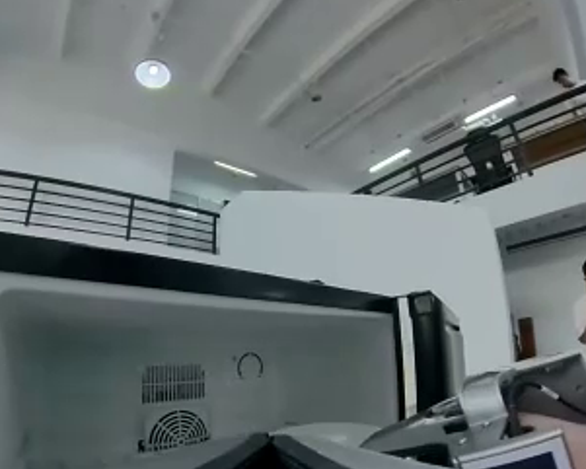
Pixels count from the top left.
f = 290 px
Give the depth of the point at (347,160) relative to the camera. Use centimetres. Approximately 712 centimeters.
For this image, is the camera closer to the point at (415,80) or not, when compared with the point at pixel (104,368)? No.
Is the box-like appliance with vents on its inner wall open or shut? The appliance is open.
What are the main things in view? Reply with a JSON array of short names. ["appliance with a pale interior", "black railings", "ceiling lights", "ceiling beams", "white wall", "black chair", "people", "grey mechanical part"]
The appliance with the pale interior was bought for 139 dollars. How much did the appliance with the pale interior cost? The appliance cost 139 dollars.
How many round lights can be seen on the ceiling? Just one.
